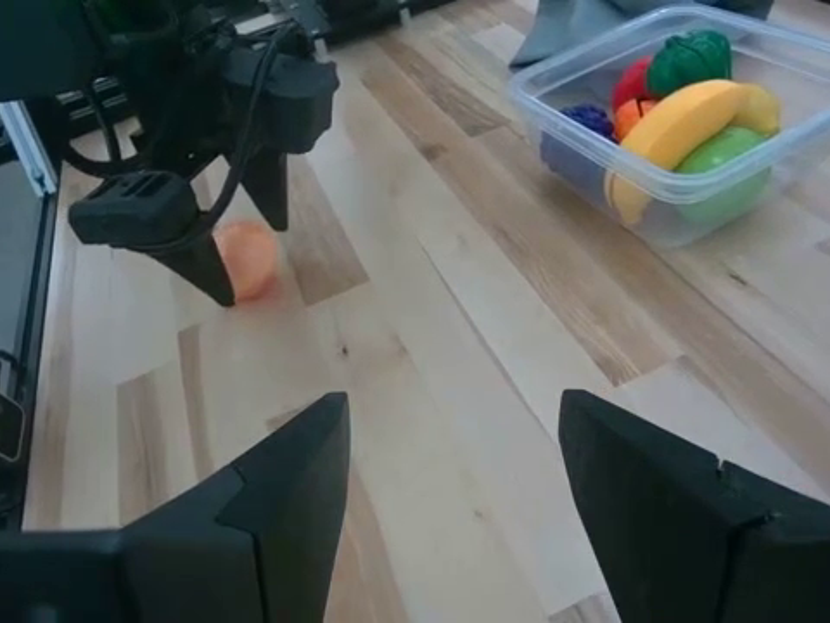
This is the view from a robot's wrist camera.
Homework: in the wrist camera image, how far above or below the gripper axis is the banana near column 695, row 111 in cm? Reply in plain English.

A correction of 5.2cm up.

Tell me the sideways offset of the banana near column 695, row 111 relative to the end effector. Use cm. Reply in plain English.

Looks like 15.7cm right.

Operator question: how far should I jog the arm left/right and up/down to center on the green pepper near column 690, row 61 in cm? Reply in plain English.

That's 16.4cm right and 8.1cm up.

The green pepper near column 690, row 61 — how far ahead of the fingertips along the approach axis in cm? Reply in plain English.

Something like 27.6cm.

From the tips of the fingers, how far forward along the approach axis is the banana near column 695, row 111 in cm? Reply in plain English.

24.5cm forward.

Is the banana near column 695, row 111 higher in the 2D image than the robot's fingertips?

Yes.

